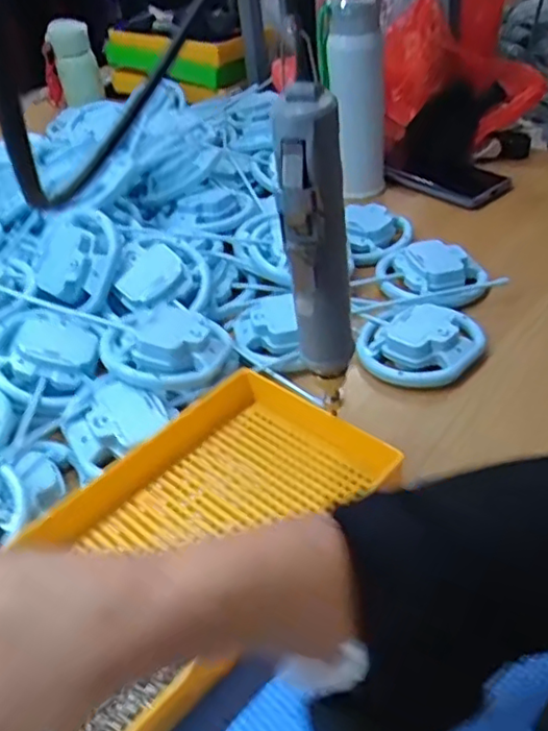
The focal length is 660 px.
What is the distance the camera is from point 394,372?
1.773 ft

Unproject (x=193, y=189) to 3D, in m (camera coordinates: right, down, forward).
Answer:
(-0.091, -0.199, 0.744)

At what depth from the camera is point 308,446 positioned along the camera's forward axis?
470mm

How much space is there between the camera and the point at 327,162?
1.016 feet

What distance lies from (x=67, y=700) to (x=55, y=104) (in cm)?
127.8

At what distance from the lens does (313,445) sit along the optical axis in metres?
0.471

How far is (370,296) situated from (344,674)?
0.447m

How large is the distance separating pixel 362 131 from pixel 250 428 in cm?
47.8

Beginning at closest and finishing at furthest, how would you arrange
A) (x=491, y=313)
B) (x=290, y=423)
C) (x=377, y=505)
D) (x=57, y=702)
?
(x=57, y=702) → (x=377, y=505) → (x=290, y=423) → (x=491, y=313)

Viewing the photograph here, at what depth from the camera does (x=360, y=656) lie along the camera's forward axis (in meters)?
0.229

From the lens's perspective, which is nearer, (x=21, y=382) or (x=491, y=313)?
(x=21, y=382)

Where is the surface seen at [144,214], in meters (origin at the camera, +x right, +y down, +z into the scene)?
(-0.151, -0.176, 0.769)

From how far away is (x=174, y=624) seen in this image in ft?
0.648

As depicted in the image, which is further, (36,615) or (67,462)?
(67,462)

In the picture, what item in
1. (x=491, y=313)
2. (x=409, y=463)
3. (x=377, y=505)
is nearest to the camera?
(x=377, y=505)

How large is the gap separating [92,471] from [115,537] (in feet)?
0.214

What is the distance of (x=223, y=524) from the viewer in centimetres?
42.3

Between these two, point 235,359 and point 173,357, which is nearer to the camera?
point 173,357

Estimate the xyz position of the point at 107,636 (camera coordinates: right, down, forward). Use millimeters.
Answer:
(-48, 79, 191)

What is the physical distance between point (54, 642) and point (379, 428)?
389 millimetres

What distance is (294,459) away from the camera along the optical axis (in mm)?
462

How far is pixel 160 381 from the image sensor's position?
49.5 cm

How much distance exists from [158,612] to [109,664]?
0.76 inches
